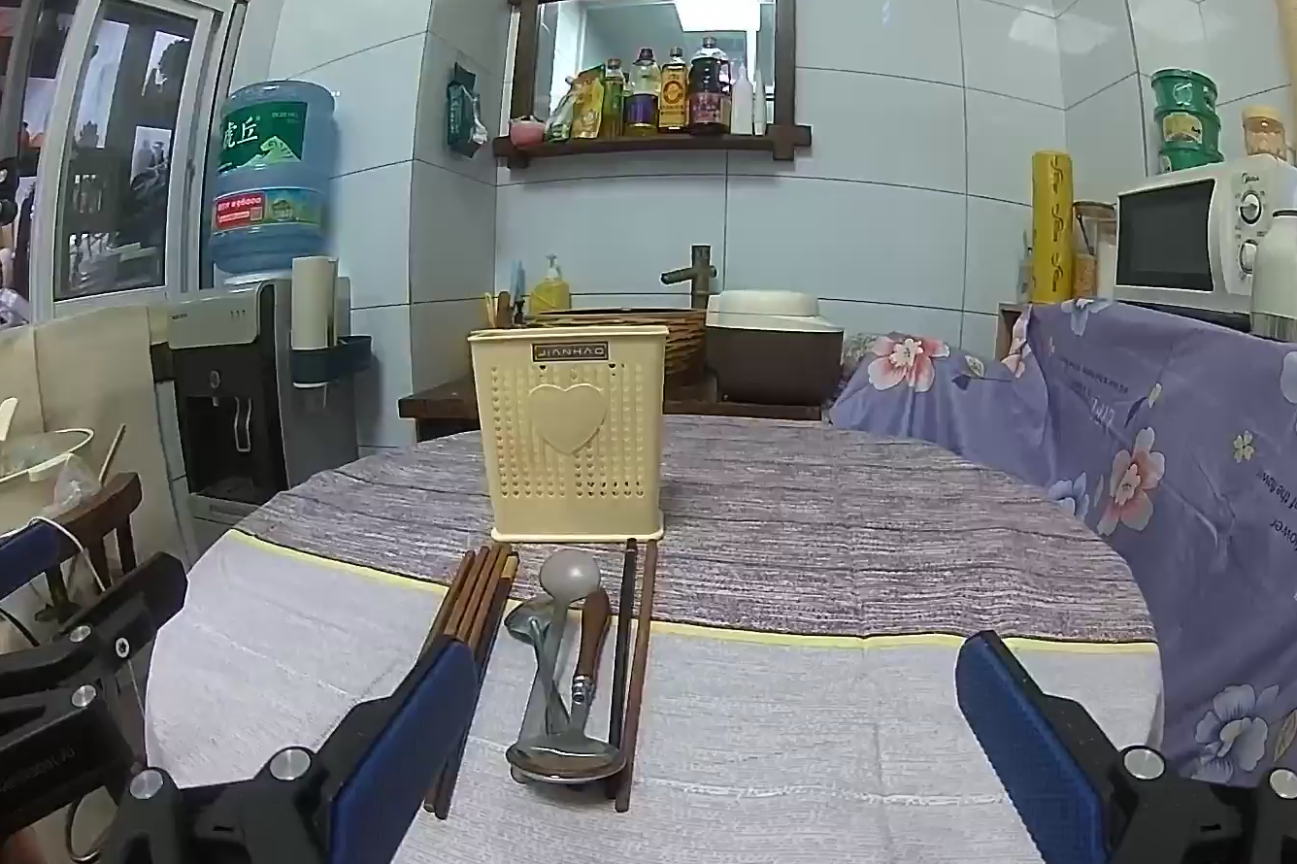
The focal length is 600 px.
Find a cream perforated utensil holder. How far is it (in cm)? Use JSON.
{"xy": [569, 404], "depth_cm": 40.6}
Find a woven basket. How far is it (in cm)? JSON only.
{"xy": [688, 324], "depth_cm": 107.3}
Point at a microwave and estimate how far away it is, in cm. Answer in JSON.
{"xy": [1189, 232], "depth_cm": 68.3}
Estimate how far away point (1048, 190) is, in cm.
105.3
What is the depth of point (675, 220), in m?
1.35
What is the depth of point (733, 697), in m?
0.27
